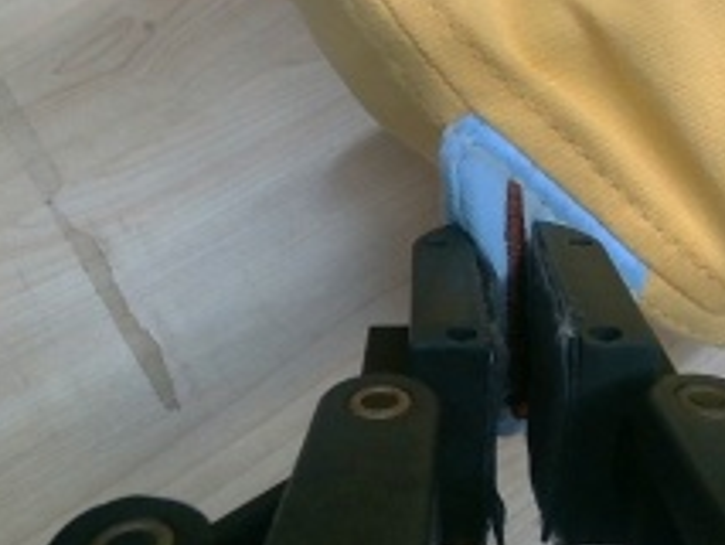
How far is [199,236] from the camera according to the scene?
0.909 ft

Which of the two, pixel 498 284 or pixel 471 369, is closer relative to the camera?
pixel 471 369

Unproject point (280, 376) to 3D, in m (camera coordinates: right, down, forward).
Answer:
(-0.027, 0.036, 0.261)

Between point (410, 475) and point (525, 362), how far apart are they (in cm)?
4.0

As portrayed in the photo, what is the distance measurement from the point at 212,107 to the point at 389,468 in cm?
24.6

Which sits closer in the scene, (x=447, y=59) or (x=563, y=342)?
(x=563, y=342)

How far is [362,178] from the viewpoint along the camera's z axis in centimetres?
27.5

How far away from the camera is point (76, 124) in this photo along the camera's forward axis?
0.29m

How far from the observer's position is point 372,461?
0.07m

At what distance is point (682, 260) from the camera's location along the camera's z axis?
0.12m

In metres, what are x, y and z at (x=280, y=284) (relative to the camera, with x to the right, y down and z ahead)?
(-0.028, 0.004, 0.269)

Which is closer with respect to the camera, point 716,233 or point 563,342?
point 563,342

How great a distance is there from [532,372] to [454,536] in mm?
24

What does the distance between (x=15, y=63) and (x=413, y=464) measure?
29.5 cm

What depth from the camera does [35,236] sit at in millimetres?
285

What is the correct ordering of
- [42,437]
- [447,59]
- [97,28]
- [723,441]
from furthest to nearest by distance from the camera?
1. [97,28]
2. [42,437]
3. [447,59]
4. [723,441]

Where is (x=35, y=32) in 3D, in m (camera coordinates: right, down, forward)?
(-0.129, -0.096, 0.306)

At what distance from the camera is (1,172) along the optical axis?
0.962 ft

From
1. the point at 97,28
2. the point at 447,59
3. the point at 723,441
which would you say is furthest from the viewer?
the point at 97,28

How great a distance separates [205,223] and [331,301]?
5.6cm

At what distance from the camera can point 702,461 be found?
62mm

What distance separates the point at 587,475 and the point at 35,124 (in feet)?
0.90

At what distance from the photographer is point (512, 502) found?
240 mm
